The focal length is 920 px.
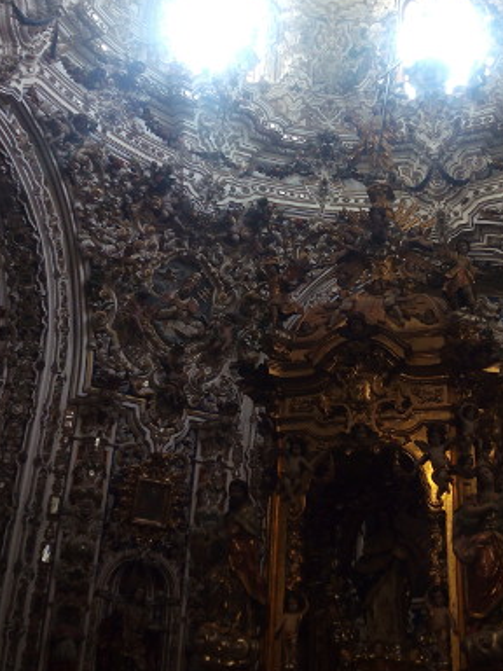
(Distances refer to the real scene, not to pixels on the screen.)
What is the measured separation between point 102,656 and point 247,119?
760cm

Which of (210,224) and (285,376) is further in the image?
(210,224)

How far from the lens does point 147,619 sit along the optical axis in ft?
35.5

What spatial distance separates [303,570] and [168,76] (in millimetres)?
7529

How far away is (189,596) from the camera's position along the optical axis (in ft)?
36.1

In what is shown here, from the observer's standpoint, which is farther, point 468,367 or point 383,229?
point 383,229

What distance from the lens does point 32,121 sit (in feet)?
37.8

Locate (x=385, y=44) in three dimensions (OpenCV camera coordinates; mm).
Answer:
(2219, -4846, 14917)

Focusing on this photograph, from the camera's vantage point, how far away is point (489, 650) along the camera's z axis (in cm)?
755

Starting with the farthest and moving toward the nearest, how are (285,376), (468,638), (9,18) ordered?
(9,18) > (285,376) > (468,638)

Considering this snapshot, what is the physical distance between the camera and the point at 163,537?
11.1m

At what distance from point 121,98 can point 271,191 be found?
8.32ft

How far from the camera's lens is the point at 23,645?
1003 cm

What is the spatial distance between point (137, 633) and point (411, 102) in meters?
8.53

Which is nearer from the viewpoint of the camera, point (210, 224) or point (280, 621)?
point (280, 621)

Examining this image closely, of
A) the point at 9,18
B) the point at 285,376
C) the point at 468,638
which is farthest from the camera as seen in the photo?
the point at 9,18

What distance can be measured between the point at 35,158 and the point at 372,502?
5972 mm

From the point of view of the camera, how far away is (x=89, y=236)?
1195 cm

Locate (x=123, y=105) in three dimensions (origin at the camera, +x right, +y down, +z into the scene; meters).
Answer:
(-1.77, -3.17, 12.66)

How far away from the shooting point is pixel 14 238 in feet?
37.8

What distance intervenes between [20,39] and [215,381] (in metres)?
5.00

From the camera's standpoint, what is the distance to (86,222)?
11959mm

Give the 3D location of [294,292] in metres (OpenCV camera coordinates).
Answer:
(0.62, -0.62, 13.17)
